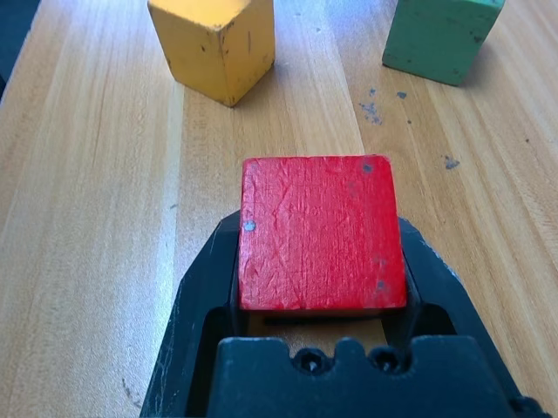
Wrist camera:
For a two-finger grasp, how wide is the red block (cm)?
Approx. 3.7 centimetres.
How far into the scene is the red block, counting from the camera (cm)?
Approx. 8.0 centimetres.
